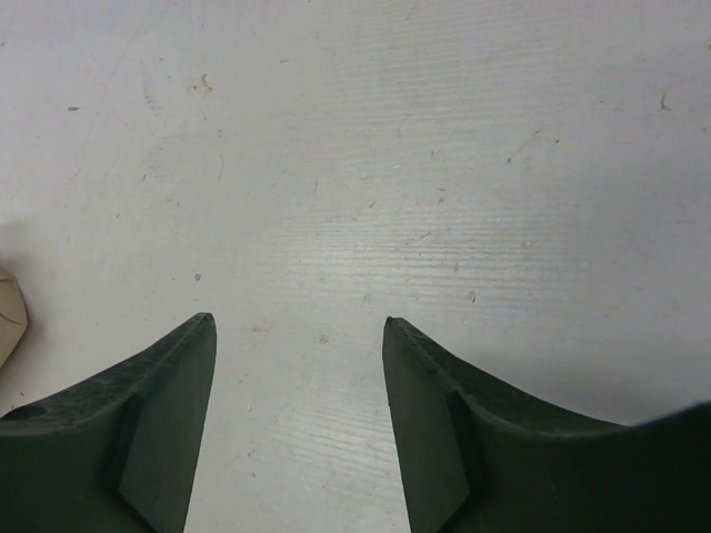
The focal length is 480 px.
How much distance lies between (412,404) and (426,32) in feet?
0.71

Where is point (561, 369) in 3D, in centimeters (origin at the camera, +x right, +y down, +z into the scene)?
(9.1, 4.6, 22.4)

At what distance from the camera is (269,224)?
0.28 m

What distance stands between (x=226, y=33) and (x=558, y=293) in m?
0.25

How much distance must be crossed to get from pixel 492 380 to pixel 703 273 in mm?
163

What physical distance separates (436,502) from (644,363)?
0.16 m

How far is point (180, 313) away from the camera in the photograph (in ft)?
0.98

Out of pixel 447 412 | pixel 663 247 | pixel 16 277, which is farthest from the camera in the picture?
pixel 16 277

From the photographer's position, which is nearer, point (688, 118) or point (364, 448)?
point (688, 118)

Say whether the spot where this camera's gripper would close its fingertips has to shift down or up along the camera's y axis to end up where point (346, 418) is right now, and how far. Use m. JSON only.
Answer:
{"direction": "down", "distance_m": 0.062}

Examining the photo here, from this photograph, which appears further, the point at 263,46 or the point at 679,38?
the point at 263,46

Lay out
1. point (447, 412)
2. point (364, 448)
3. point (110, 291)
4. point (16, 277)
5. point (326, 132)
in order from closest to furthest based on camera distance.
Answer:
1. point (447, 412)
2. point (364, 448)
3. point (326, 132)
4. point (110, 291)
5. point (16, 277)

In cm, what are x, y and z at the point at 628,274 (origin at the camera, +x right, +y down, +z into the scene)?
(11.7, 0.4, 21.9)

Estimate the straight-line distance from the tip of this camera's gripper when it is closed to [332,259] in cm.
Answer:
12.0

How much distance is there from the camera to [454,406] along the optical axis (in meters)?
0.08

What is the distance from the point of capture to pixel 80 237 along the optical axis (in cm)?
33.6

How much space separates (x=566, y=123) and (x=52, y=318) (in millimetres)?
356

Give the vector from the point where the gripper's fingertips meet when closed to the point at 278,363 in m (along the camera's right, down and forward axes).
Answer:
(-0.026, 0.037, 0.123)

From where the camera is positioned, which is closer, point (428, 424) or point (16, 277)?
point (428, 424)

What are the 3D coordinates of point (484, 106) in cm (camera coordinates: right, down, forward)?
(6.4, -8.0, 24.6)

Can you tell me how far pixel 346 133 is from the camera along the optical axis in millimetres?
271

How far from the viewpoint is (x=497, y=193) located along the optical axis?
0.24 meters

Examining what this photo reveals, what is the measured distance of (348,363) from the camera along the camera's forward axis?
0.845 feet

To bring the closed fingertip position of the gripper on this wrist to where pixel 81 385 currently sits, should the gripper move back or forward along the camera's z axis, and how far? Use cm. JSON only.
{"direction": "back", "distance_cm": 6.3}

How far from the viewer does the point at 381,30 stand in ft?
0.89

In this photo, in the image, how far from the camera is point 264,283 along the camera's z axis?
0.28 meters

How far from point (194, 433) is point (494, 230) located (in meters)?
0.17
